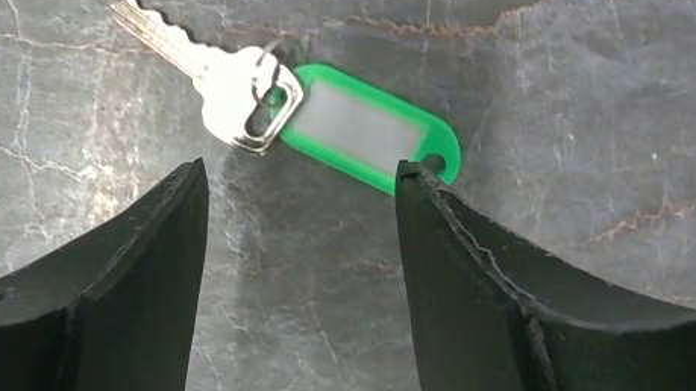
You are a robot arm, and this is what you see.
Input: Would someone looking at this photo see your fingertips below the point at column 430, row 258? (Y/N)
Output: N.
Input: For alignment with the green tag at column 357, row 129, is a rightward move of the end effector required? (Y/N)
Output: Y
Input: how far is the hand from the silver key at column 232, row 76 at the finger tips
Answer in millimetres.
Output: 32 millimetres in a straight line.
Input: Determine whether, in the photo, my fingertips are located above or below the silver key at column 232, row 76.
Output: The fingertips appear below the silver key at column 232, row 76 in the photo.
